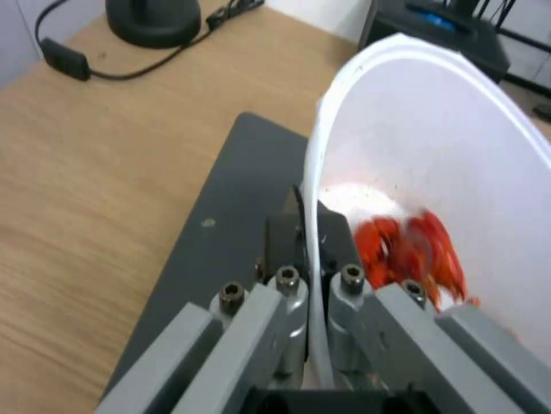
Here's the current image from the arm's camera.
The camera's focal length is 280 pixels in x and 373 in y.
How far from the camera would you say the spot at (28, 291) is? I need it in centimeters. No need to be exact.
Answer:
23 centimeters.
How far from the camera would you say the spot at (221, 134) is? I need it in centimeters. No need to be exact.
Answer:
37 centimeters.
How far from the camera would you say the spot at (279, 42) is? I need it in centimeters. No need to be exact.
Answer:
51 centimeters.
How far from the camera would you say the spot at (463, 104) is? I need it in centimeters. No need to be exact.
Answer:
19 centimeters.
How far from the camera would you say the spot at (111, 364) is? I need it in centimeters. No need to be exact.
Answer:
22 centimeters.
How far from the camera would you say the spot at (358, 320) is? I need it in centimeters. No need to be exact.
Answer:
9 centimeters.
